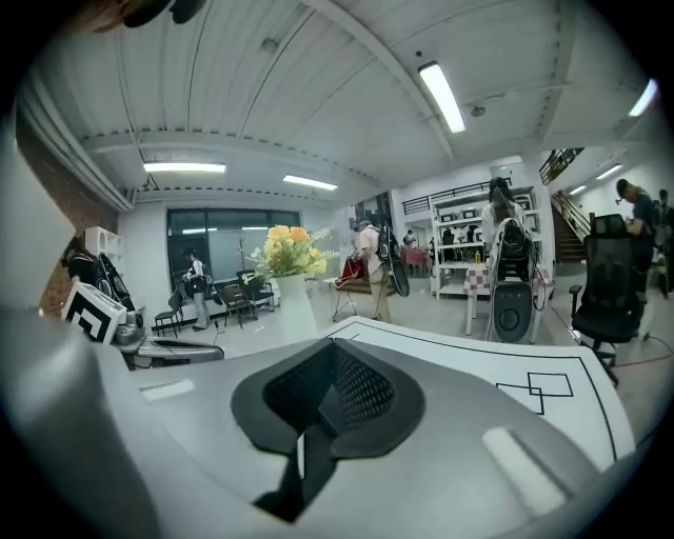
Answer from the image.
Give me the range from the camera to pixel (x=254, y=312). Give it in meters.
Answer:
About 2.889m.
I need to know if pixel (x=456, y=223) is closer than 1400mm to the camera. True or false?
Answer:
False.
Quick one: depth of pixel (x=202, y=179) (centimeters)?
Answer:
About 245.1cm.
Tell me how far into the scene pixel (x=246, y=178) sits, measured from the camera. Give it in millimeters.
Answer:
About 2902mm.
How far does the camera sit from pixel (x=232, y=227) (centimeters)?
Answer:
About 362.1cm.
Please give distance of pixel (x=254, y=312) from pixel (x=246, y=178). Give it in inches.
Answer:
About 110.4in.
